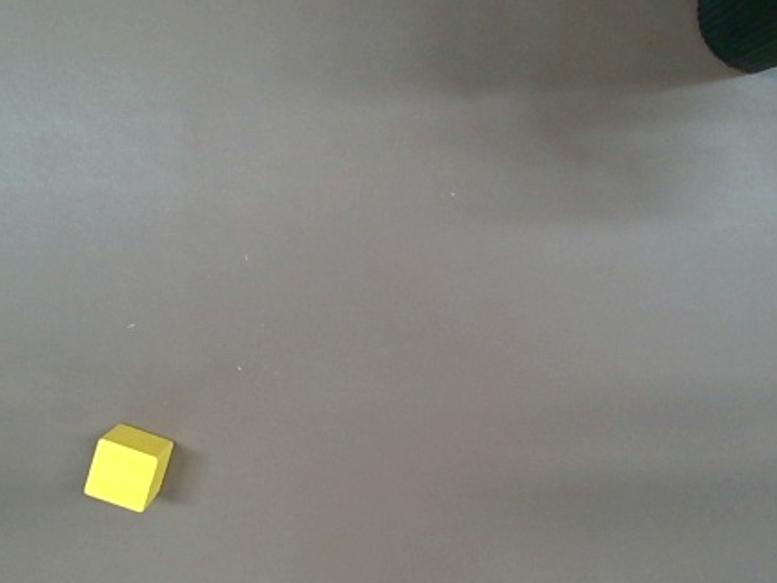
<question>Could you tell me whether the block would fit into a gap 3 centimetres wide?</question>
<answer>no</answer>
